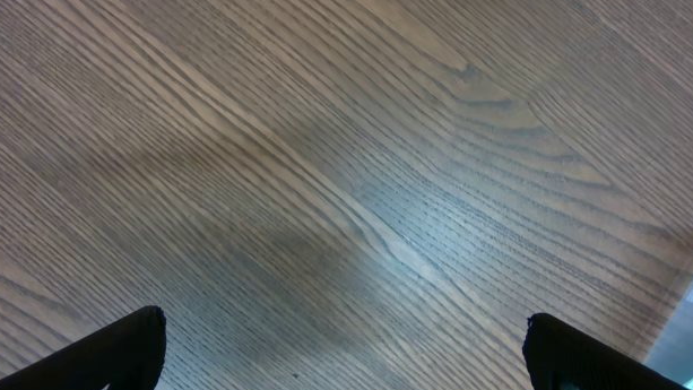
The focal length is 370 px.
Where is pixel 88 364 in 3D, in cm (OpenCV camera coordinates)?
(-4.8, 3.1, 6.7)

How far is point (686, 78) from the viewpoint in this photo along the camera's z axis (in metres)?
0.262

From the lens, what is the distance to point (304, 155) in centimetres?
23.7

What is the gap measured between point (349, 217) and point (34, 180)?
0.195 metres

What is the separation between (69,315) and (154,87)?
14.9 centimetres

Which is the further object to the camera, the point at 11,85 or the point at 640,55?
the point at 640,55

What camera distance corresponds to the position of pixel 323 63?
24.1 centimetres

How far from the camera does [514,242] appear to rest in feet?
0.805

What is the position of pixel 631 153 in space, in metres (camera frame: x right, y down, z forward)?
(0.201, -0.030, 0.256)

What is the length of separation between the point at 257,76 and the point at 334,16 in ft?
0.214

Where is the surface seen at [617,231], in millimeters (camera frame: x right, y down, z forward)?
(189, 25, 252)

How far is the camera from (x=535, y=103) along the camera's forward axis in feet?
0.826

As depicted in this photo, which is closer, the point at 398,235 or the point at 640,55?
the point at 398,235

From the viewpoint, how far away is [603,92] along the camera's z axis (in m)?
0.256

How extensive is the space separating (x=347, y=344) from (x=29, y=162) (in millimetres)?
226

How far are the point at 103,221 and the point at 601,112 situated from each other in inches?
13.36

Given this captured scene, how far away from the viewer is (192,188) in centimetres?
23.0

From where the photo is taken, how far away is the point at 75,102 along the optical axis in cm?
22.7

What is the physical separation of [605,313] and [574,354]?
0.222 meters

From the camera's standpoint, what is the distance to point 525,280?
0.802ft

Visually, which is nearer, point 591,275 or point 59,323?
point 59,323
